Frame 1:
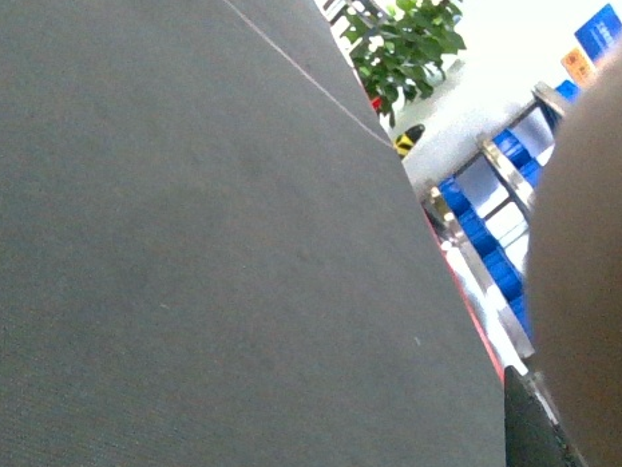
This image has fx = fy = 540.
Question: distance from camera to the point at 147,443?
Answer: 10.4 inches

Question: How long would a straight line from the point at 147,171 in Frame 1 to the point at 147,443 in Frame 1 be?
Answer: 9.3 inches

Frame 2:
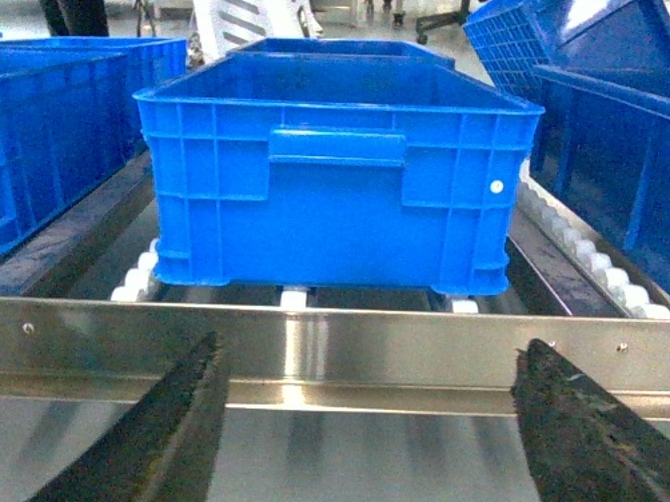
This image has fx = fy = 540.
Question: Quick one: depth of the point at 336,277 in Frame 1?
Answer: 22.6 inches

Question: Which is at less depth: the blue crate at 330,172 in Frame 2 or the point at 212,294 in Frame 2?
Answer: The blue crate at 330,172 in Frame 2

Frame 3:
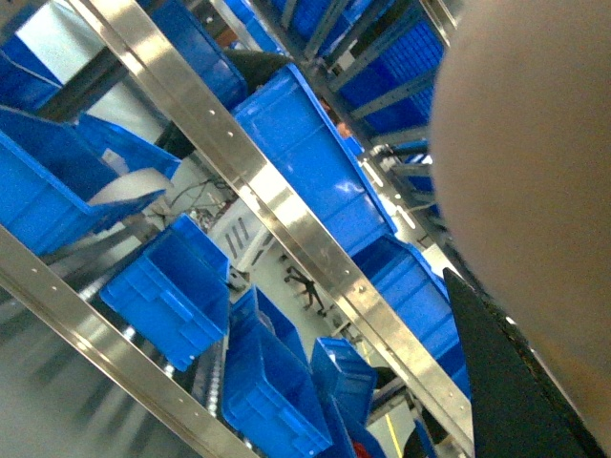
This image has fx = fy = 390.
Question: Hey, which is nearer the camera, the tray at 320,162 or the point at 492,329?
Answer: The point at 492,329

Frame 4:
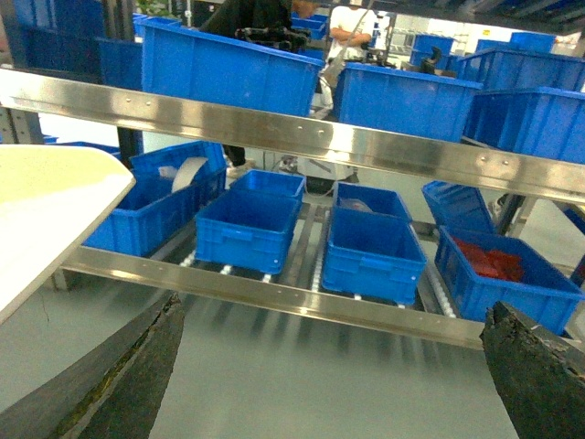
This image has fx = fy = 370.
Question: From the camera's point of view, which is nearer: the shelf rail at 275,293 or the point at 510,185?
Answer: The point at 510,185

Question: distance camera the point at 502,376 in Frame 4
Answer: 4.2 inches

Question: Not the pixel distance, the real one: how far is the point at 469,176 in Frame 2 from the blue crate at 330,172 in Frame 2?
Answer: 4.4 inches

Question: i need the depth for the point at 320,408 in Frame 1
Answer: 15.4 inches

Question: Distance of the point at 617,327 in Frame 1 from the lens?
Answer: 2.5 inches

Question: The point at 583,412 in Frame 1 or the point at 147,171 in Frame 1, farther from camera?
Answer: The point at 147,171 in Frame 1

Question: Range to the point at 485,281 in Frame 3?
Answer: 3.0 inches

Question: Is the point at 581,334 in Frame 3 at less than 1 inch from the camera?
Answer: No

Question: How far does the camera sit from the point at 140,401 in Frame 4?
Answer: 3.2 inches

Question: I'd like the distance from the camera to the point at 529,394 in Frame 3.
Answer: 2.8 inches

